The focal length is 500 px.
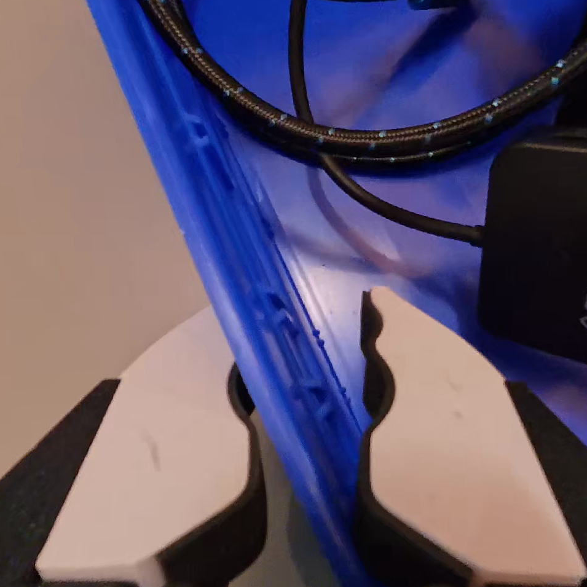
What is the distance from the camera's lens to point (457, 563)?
0.196ft

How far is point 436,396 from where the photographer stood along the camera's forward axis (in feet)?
0.286

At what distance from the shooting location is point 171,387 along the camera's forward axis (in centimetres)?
9.1

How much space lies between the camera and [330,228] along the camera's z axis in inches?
7.63

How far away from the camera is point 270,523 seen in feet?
0.559

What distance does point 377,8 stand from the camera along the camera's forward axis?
0.214m

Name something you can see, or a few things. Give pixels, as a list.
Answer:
- thin black cable [359,192]
- blue bin [276,294]

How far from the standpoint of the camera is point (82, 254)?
7.98 inches
